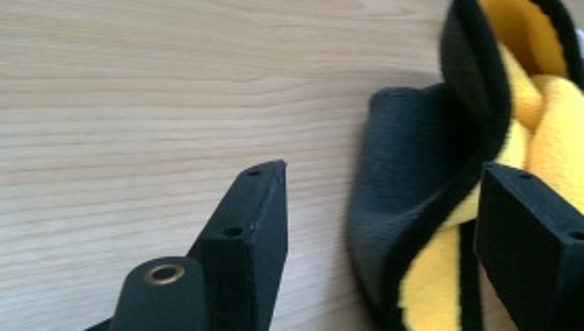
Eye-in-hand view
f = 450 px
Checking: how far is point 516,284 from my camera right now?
roughly 0.081m
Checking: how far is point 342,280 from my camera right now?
roughly 0.163m
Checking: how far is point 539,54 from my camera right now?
roughly 0.226m
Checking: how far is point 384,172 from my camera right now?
roughly 0.192m
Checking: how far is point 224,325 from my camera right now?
roughly 0.077m
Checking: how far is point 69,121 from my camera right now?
roughly 0.177m
